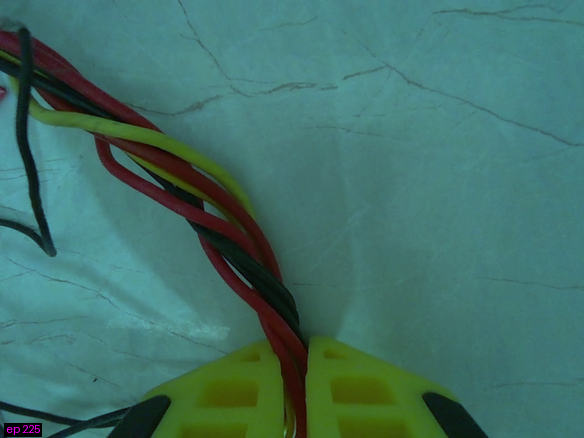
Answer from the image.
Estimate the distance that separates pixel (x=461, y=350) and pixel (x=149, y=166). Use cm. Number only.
8.3
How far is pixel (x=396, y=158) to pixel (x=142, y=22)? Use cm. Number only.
6.4
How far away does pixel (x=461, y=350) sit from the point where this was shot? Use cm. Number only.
8.4
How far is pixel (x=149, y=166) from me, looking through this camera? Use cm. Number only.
7.7
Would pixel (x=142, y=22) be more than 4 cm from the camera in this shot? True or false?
true
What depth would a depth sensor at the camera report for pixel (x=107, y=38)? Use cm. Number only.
8.1
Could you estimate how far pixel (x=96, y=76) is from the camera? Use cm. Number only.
8.2
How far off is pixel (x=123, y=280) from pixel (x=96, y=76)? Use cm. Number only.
4.9
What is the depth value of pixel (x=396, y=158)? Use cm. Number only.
7.9
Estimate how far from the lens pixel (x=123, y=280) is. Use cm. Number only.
9.0
